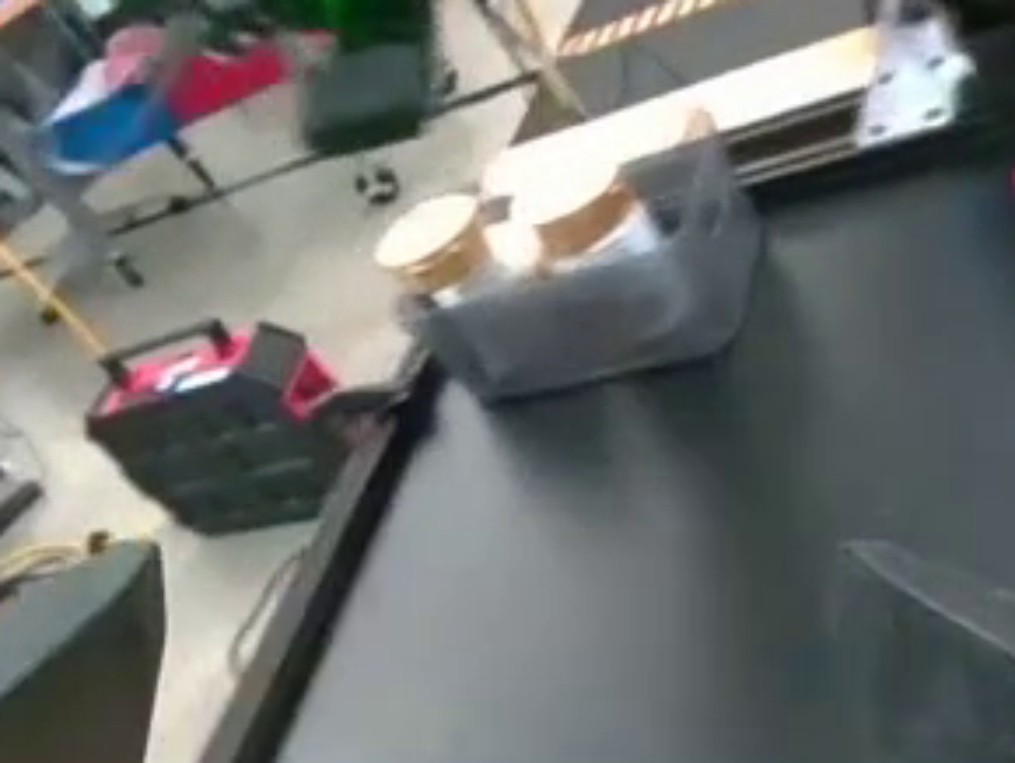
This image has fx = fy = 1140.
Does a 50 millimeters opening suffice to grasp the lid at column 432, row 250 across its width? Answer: No.
